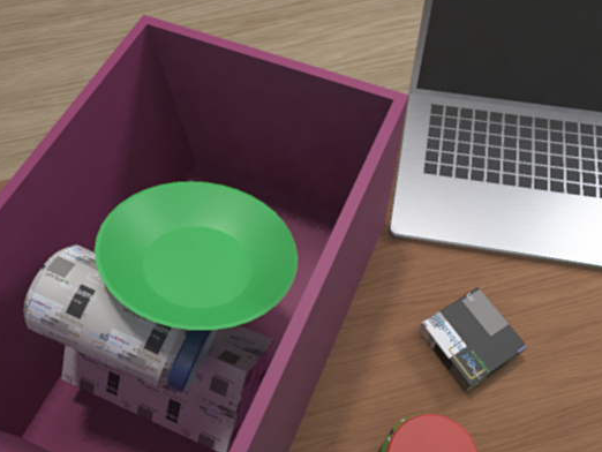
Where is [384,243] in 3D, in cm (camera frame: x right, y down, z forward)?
(9.8, 2.1, 64.8)

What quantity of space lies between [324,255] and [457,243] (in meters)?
0.283

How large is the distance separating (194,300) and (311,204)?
0.277 metres

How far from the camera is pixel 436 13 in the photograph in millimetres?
653

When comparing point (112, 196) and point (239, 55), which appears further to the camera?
point (112, 196)

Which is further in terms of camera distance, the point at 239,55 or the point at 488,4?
the point at 488,4

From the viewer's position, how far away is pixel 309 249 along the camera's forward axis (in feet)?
2.118

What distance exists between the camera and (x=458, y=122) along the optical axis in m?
0.715

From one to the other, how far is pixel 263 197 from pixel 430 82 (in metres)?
0.266

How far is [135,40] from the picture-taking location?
1.693 feet

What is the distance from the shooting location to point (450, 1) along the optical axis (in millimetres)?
640

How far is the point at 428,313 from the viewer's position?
0.605 m

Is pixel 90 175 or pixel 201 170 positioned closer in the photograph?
pixel 90 175

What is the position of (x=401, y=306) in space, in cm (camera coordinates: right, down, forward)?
(11.2, 8.9, 61.0)

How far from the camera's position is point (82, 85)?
1842 mm

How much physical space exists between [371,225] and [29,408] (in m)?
0.383

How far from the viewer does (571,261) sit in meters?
0.615
